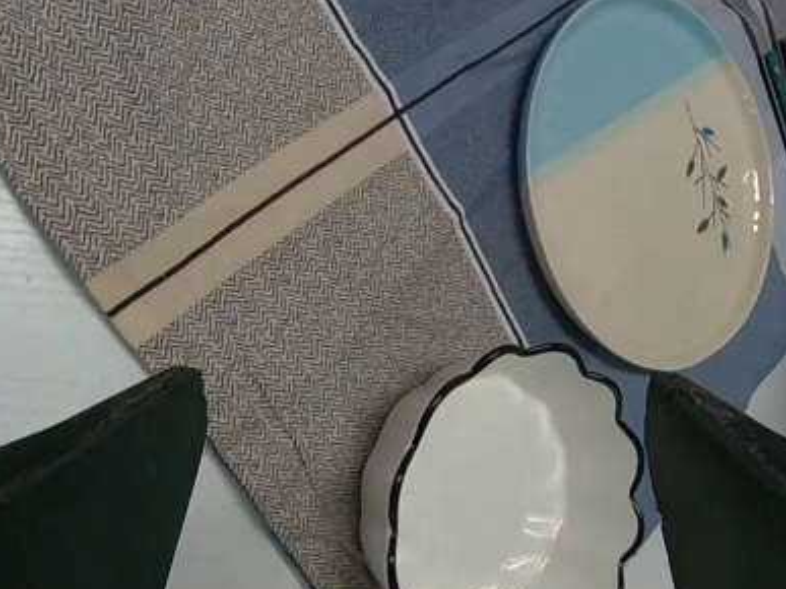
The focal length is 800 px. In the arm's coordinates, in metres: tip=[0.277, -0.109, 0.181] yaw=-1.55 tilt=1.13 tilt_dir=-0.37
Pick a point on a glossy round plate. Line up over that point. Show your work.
Glossy round plate: at (642, 143)
Where the gripper would land: (142, 384)
Error right in the picture ≈ 0.257 m
Error up in the picture ≈ 0.133 m
Picture right, in the arm's axes = (cos(yaw), sin(yaw)) = (cos(-1.55), sin(-1.55)) = (0.021, -1.000)
Picture up, in the arm's axes = (-sin(yaw), cos(yaw)) = (1.000, 0.021)
Move = error right × picture right + error up × picture up = 0.257 × (0.021, -1.000) + 0.133 × (1.000, 0.021) = (0.138, -0.254) m
Target = tip + move = (0.277, -0.109) + (0.138, -0.254) = (0.415, -0.363) m
Distance to move = √(0.138² + (-0.254)²) = 0.289 m
Lined up already (within 0.02 m)? 0.289 ≥ 0.02, so no
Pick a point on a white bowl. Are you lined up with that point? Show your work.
White bowl: at (502, 529)
Where the gripper would land: (142, 384)
Error right in the picture ≈ 0.165 m
Error up in the picture ≈ -0.065 m
Picture right, in the arm's axes = (cos(yaw), sin(yaw)) = (cos(-1.55), sin(-1.55)) = (0.021, -1.000)
Picture up, in the arm's axes = (-sin(yaw), cos(yaw)) = (1.000, 0.021)
Move = error right × picture right + error up × picture up = 0.165 × (0.021, -1.000) + (-0.065) × (1.000, 0.021) = (-0.062, -0.166) m
Target = tip + move = (0.277, -0.109) + (-0.062, -0.166) = (0.215, -0.275) m
Distance to move = √((-0.062)² + (-0.166)²) = 0.177 m
Lined up (within 0.02 m)? 0.177 ≥ 0.02, so no
